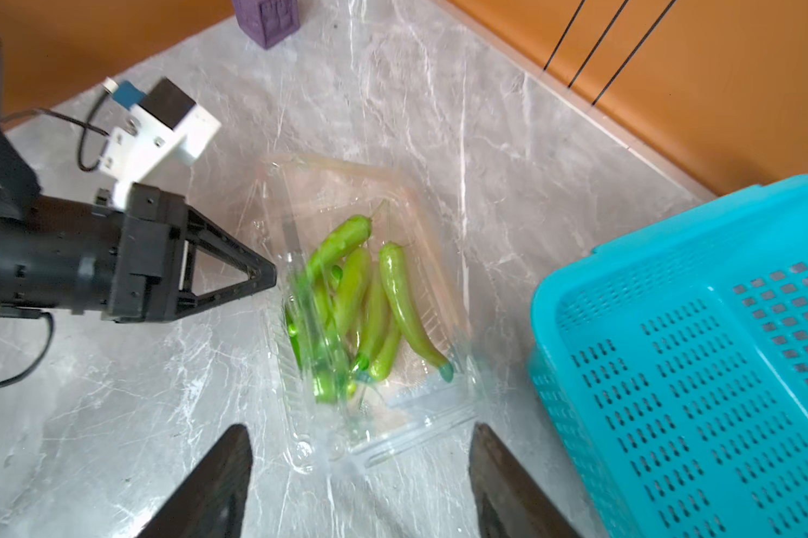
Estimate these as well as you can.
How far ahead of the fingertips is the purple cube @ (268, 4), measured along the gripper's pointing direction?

Roughly 16.3 in.

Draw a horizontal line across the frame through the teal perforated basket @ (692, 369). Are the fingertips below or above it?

Below.

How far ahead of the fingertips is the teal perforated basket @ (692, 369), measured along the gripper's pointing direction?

Roughly 6.4 in.

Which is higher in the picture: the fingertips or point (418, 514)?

The fingertips.

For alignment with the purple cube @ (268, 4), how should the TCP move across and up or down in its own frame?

Left 4.2 in, up 4.9 in.

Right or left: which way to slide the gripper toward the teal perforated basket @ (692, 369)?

Right.

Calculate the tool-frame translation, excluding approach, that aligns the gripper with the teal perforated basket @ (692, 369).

Right 10.7 in, down 5.3 in.

